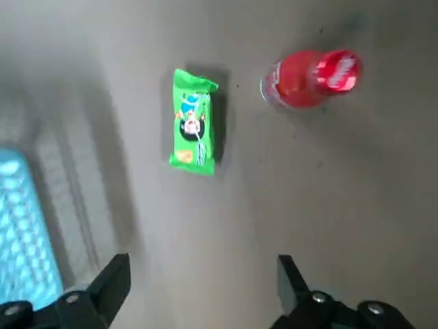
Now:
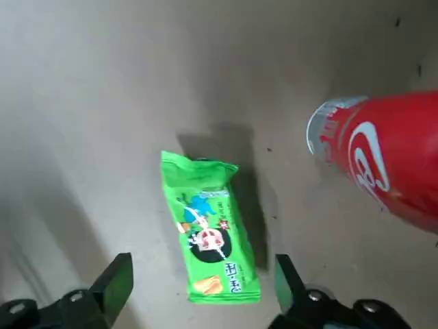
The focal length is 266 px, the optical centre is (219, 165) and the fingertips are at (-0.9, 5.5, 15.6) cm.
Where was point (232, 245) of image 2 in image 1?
[205, 131]
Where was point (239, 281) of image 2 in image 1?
[203, 156]
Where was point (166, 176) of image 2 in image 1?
[176, 82]
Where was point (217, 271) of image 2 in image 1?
[191, 147]
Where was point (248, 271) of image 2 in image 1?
[209, 151]
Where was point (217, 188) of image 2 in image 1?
[204, 93]
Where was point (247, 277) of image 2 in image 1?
[208, 154]
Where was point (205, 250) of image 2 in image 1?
[188, 133]
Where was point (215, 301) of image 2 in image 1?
[185, 168]
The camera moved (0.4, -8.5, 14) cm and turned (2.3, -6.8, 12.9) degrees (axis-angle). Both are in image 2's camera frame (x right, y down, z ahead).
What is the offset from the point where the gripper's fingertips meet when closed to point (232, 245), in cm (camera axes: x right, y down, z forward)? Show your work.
Match in image 1: (205, 131)
Lens distortion: small
Corrected for the turn = (205, 131) rotated by (-2.3, 6.8, -12.9) degrees = (230, 142)
Shift in y = 142 − 245 = -103 px
Pixels from centre = 142 − 165 = -23 px
Depth = (focal length × move down − pixels from centre × move ahead) / shift = (266 × (-8.5) − (-23) × 14) / (-103) = (-2261 − (-322)) / (-103) = -1939 / (-103) = 18.8 cm
Right of the camera = (x − centre x) × depth / focal length = (232 − 219) × 18.8 / 266 = 0.9 cm
Down from the camera = (y − centre y) × depth / focal length = (245 − 165) × 18.8 / 266 = 5.7 cm
From the fingertips = (right, down, depth) − fingertips = (0.9, 5.7, 18.8) − (-0.9, 5.5, 15.6) = (1.8, 0.2, 3.2) cm
Between the fingers? no
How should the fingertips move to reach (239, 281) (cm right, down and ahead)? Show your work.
Match in image 1: (203, 156)
Lens distortion: small
Corrected for the turn = (203, 156) rotated by (-2.3, 6.8, -12.9) degrees = (234, 167)
Shift in y = 167 − 281 = -114 px
Pixels from centre = 167 − 165 = 2 px
Depth = (focal length × move down − pixels from centre × move ahead) / shift = (266 × (-8.5) − 2 × 14) / (-114) = (-2261 − 28) / (-114) = -2289 / (-114) = 20.1 cm
Right of the camera = (x − centre x) × depth / focal length = (239 − 219) × 20.1 / 266 = 1.5 cm
Down from the camera = (y − centre y) × depth / focal length = (281 − 165) × 20.1 / 266 = 8.8 cm
From the fingertips = (right, down, depth) − fingertips = (1.5, 8.8, 20.1) − (-0.9, 5.5, 15.6) = (2.4, 3.3, 4.5) cm
Between the fingers? no
